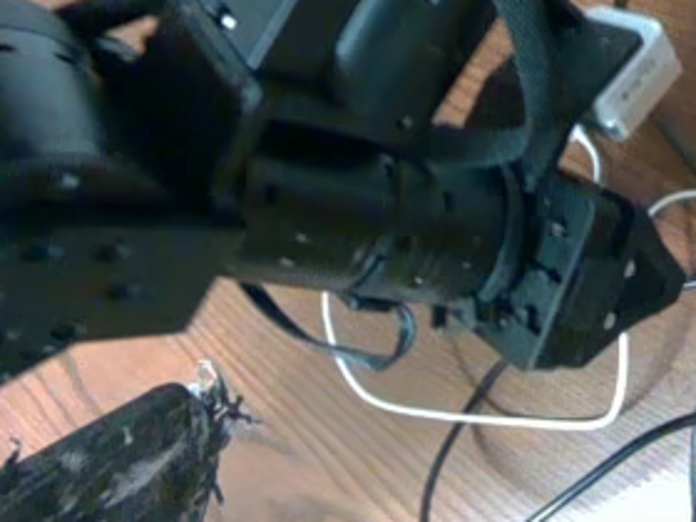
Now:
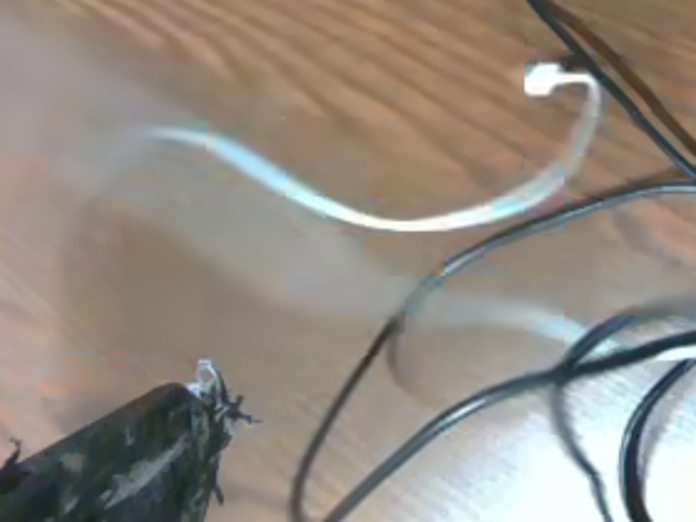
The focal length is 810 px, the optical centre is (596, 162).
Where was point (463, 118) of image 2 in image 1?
hidden
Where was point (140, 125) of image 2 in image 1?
hidden
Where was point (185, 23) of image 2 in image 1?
hidden
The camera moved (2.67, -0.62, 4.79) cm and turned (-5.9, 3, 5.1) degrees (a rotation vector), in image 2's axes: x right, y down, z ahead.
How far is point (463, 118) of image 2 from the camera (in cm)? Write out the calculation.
Match in image 1: hidden, so can't triangulate
Depth ≈ 38.9 cm
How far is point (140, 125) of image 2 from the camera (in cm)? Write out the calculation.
Match in image 1: hidden, so can't triangulate
Depth ≈ 47.2 cm
